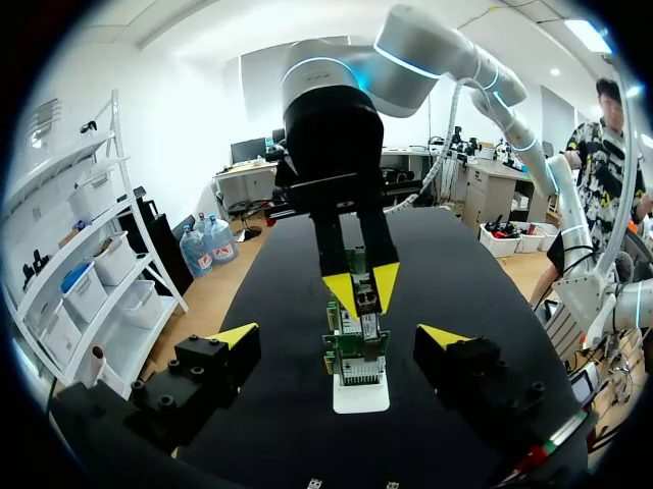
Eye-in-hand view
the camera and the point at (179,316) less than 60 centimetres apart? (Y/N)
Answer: N
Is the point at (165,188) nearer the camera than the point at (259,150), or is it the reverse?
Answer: the point at (165,188)
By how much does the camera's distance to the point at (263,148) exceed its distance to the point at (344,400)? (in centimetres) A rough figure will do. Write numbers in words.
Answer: two hundred fifty-six centimetres
